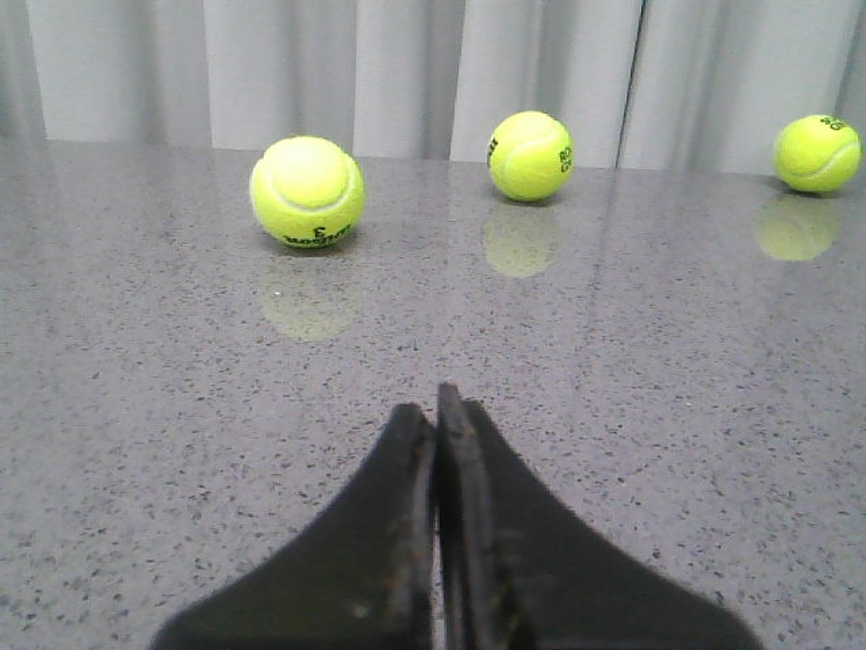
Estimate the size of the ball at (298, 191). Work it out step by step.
Real size ≈ 6.7 cm
Opposite edges: (249, 191), (364, 191)
Size in pixels = 364 − 249 = 115 px
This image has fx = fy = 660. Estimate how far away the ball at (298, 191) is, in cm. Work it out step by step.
Distance from the camera = focal length × real size ÷ size in pixels = 660 × 6.7 ÷ 115 = 38.5 cm
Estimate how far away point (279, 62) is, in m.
0.614
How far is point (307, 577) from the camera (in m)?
0.066
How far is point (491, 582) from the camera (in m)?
0.071
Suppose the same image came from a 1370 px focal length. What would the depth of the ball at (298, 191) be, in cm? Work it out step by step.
Distance from the camera = focal length × real size ÷ size in pixels = 1370 × 6.7 ÷ 115 = 79.8 cm
